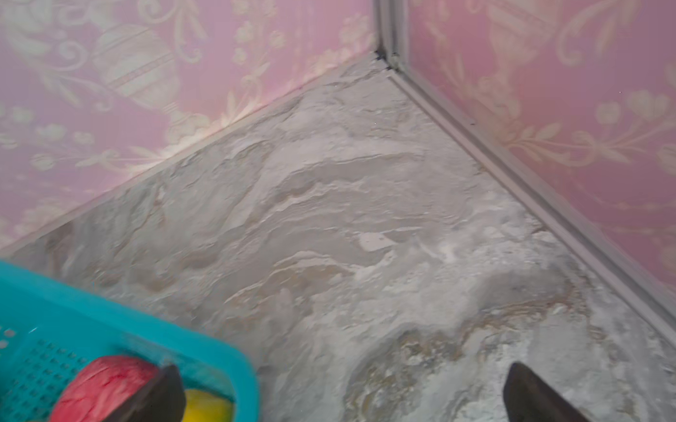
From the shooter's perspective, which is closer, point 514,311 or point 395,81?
point 514,311

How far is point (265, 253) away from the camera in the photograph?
0.343m

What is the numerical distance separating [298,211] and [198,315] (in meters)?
0.137

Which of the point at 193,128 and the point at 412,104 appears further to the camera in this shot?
the point at 193,128

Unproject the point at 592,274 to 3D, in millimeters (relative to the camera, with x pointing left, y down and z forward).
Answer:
(-212, 49, 272)

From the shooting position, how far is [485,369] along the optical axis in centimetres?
25.5

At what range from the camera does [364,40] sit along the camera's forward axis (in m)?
0.488

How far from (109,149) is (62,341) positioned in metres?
0.219

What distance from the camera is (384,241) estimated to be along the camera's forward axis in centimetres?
32.4

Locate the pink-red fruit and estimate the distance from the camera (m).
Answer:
(95, 396), 0.246 m

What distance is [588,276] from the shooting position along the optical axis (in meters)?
0.271

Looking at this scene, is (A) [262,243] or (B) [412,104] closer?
(A) [262,243]

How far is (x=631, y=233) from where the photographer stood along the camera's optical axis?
302mm

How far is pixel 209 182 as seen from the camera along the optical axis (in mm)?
411

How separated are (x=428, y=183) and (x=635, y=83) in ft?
0.579

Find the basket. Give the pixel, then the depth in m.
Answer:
(75, 296), 0.243 m

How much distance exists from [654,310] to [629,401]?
0.246ft

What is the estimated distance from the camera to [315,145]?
0.408m

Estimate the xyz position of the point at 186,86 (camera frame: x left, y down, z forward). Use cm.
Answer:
(19.5, -15.2, 41.6)
